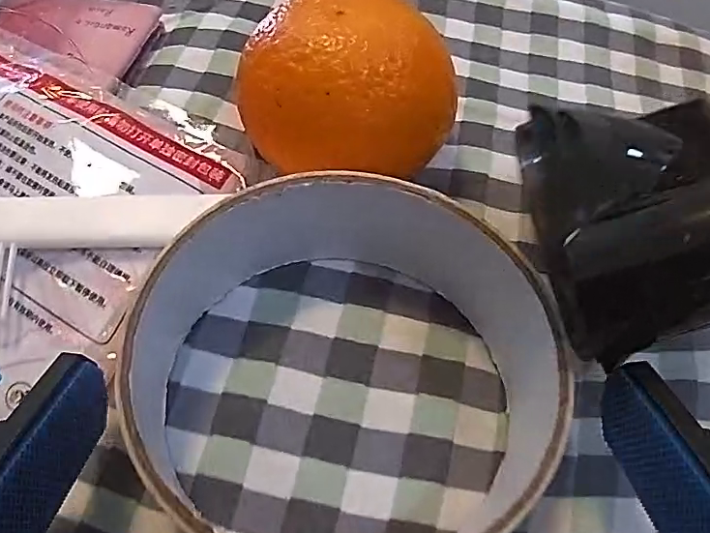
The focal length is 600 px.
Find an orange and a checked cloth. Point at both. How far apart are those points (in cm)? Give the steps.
Orange: at (343, 78), depth: about 13.0 cm
Checked cloth: at (333, 397), depth: about 12.1 cm
Gap across the image: about 6.8 cm
Depth gap = 13.0 - 12.1 = 0.9 cm
Distance = sqrt(gap across the image^2 + depth gap^2) = sqrt(6.8^2 + 0.9^2) = 6.9 cm
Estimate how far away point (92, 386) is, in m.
0.100
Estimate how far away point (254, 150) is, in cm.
15.9
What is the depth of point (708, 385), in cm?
12.4
